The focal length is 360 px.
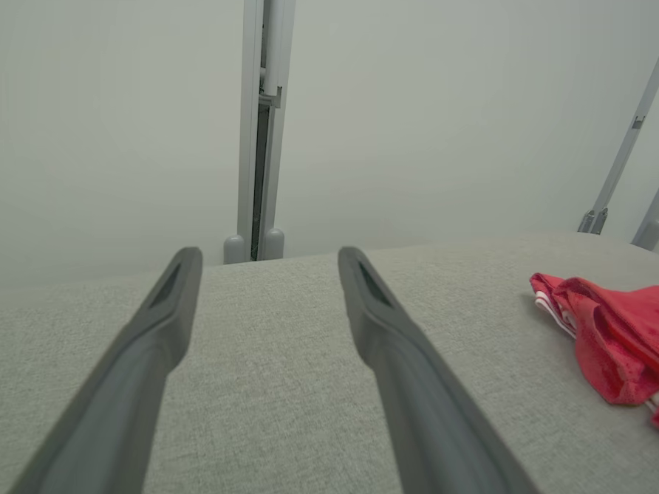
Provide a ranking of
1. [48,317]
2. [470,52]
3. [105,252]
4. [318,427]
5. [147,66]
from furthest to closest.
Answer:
[470,52], [105,252], [147,66], [48,317], [318,427]

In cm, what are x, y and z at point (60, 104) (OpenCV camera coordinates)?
(-36.8, -19.8, 43.6)

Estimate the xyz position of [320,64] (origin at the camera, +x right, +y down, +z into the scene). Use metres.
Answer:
(-0.016, -0.303, 0.590)

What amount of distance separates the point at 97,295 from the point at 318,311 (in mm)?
179

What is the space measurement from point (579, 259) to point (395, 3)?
483 mm

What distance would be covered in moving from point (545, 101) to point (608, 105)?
0.226 m

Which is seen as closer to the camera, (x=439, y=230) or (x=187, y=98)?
(x=187, y=98)

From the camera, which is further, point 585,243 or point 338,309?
point 585,243

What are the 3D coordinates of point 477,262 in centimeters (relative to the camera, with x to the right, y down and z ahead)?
(15.8, 1.7, 40.0)

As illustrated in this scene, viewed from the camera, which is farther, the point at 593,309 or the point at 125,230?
the point at 125,230

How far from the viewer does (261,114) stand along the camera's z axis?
23.49 inches

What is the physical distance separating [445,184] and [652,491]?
27.58 inches

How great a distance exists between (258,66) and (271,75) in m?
0.028

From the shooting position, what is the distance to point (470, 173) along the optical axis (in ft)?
2.755

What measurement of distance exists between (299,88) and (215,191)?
0.731 feet

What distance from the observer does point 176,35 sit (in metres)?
0.471

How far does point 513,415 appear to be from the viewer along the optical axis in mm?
207

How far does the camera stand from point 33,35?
15.50 inches

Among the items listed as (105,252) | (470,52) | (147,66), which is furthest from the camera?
(470,52)

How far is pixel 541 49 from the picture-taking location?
2.518 feet

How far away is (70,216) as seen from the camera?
497 millimetres

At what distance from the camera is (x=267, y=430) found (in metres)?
0.173

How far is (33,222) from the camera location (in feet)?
1.556
